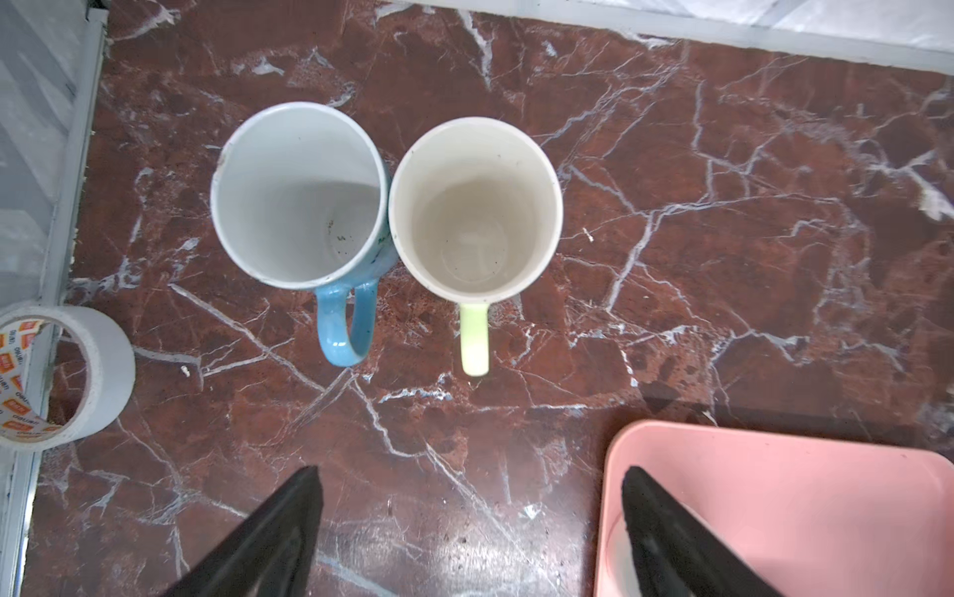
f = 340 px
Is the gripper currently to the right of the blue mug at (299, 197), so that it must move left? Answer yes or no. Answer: yes
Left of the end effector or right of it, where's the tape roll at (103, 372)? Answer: left
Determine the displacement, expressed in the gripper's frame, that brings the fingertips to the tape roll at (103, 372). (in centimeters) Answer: 25.6 to the left; 5.9 down; 12.7 forward
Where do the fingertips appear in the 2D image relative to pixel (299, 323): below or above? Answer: below
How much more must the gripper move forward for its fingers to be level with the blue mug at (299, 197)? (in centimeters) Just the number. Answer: 14.9
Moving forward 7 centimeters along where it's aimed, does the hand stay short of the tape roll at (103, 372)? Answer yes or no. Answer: yes
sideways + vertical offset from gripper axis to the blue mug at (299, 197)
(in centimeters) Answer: 10.5 to the left; 4.7 up
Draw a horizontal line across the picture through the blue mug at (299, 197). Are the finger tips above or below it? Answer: below
